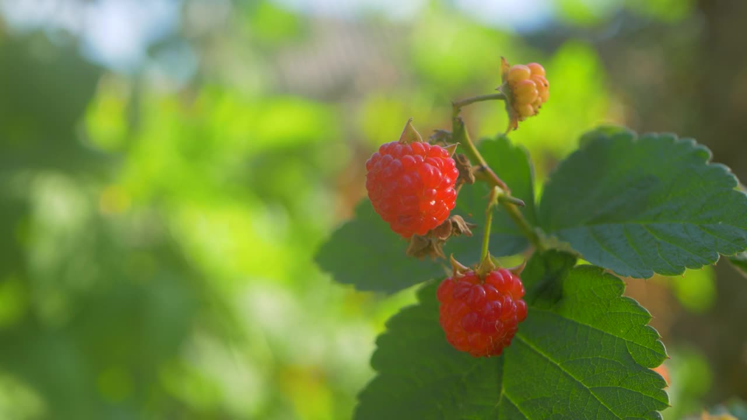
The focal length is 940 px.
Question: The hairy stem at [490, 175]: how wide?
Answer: Probably around 2 mm.

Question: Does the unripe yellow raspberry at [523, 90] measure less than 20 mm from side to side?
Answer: Yes

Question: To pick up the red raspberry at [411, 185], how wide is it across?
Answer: Close to 17 mm.

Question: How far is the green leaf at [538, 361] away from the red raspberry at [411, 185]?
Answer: 40 mm

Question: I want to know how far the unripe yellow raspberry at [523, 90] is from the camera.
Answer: 175 mm from the camera.

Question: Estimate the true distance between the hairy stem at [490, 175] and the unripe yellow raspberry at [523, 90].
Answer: Approximately 17 mm.

